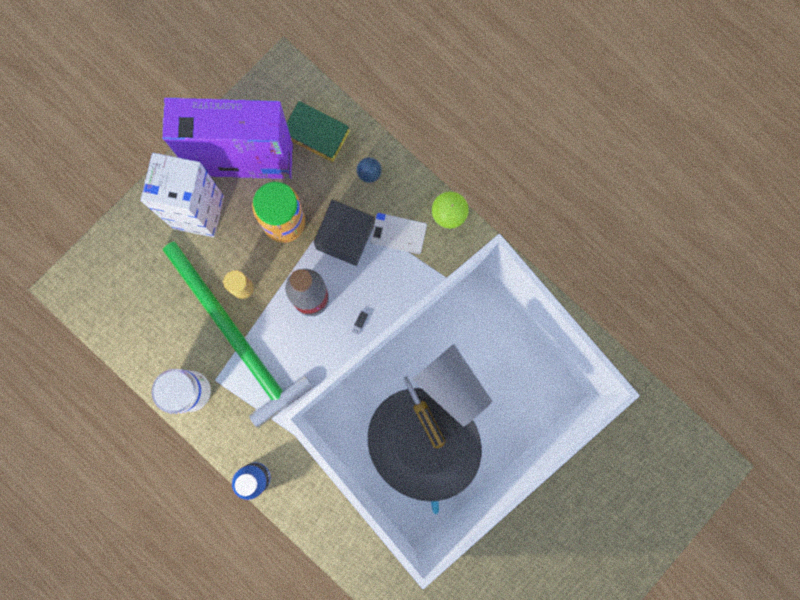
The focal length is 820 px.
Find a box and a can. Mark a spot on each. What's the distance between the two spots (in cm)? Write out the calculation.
Box: pixel (344, 232), depth ≈ 130.2 cm
Can: pixel (180, 391), depth ≈ 121.5 cm
Gap in the image plane ≈ 34.0 cm
Depth gap = 130.2 - 121.5 = 8.7 cm
Distance = √(gap in the image plane² + depth gap²) = √(34.0² + 8.7²) = 35.1 cm
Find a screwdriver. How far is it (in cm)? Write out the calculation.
Location: (426, 418)
Opposite edges: (404, 376), (440, 446)
Apparent size = √((440 - 404)² + (446 - 376)²) = 79 px
Real size ≈ 11.7 cm
Distance from the camera = focal length × real size / apparent size = 820 × 11.7 / 79 = 121.4 cm
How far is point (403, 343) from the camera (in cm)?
135.6
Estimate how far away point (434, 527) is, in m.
1.32
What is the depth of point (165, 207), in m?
1.18
